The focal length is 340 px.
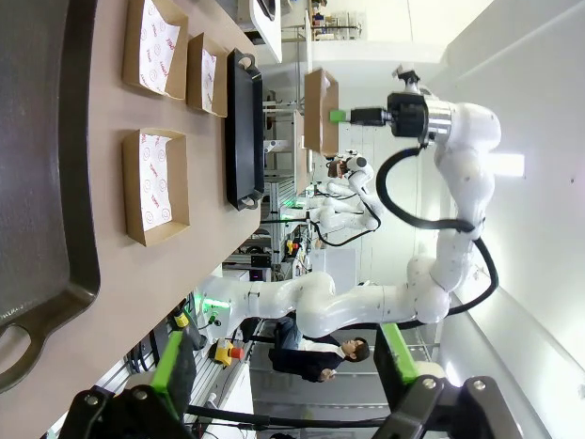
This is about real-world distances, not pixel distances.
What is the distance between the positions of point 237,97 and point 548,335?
2.57 meters

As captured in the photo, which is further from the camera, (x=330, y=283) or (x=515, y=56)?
(x=515, y=56)

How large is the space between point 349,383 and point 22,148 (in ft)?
13.57

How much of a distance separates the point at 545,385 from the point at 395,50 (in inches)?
161.53

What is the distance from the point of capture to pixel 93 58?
298 mm

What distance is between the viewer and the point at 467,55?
3.25 meters

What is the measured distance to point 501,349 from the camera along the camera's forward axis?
2518mm

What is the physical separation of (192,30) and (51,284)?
19.56 inches

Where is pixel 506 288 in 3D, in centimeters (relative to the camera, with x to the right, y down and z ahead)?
(193.9, 61.8, 261.5)

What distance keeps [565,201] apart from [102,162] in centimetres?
261.2

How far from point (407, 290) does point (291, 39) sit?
368.1 cm

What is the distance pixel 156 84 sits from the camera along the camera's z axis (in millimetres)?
435

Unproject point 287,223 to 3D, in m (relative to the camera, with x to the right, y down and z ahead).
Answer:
(-0.039, 0.028, 2.573)

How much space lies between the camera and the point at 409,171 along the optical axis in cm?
479.1

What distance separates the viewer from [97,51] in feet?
0.99

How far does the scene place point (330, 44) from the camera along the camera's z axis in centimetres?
404.8

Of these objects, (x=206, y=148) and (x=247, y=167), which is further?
(x=247, y=167)

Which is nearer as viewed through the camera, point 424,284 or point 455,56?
point 424,284

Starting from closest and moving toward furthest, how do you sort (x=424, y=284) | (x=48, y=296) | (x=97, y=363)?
(x=48, y=296) < (x=97, y=363) < (x=424, y=284)

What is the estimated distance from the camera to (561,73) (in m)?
1.74

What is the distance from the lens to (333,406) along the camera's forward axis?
11.500ft

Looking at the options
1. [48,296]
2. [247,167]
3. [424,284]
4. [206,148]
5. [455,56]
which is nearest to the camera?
[48,296]

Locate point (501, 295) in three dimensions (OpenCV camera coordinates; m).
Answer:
(1.922, 0.695, 2.660)
